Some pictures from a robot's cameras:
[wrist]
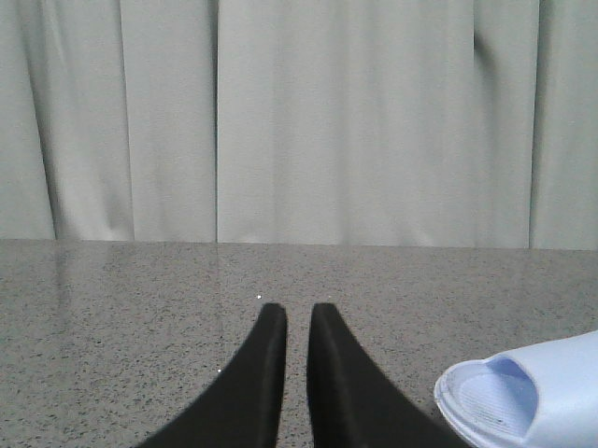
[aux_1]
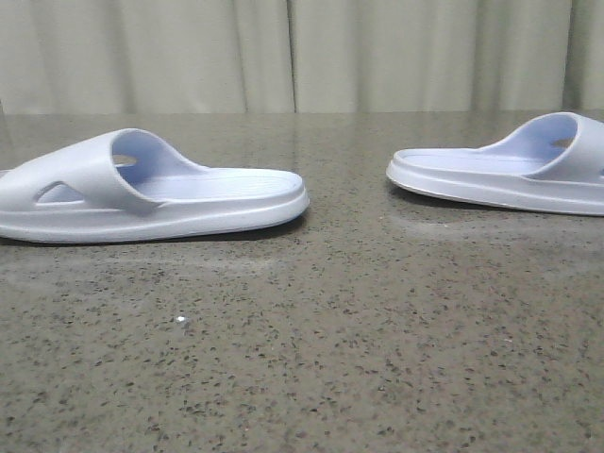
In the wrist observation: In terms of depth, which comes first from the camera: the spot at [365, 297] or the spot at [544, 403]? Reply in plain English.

Between the spot at [365, 297] and the spot at [544, 403], the one closer to the camera is the spot at [544, 403].

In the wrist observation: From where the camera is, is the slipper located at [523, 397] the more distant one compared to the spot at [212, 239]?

no

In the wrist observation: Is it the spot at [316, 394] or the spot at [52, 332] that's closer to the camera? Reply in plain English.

Of the spot at [316, 394] and the spot at [52, 332], the one in front from the camera's view is the spot at [316, 394].

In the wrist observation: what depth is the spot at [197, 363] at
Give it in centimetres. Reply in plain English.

The spot at [197, 363] lies at roughly 35 centimeters from the camera.

